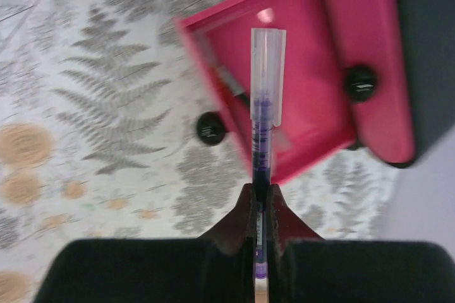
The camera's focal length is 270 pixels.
Q1. teleop here, will the black knob near 360,77 fit between the pads at 0.01 meters open?
A1. No.

Q2. Looking at this photo, what's the depth of the black knob near 360,77? Measure in m. Reply in plain English.
A2. The camera depth at the black knob near 360,77 is 0.200 meters.

